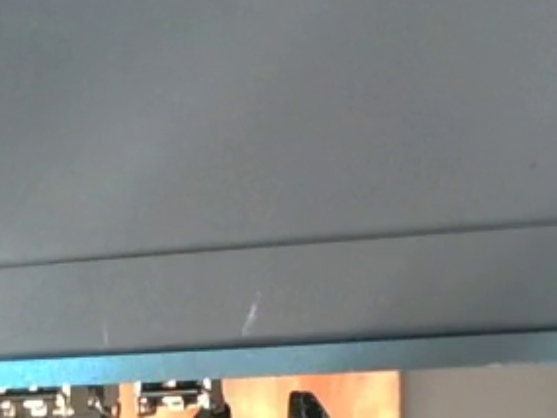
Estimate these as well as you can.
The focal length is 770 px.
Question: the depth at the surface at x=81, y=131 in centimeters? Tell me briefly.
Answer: The surface at x=81, y=131 appears at a camera distance of 13.2 cm.

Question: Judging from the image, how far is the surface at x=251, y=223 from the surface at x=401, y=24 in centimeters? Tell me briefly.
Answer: A string stretched from the surface at x=251, y=223 to the surface at x=401, y=24 would measure 4.0 cm.

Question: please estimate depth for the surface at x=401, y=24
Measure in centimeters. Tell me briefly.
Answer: In this image, the depth of the surface at x=401, y=24 is roughly 12.6 cm.

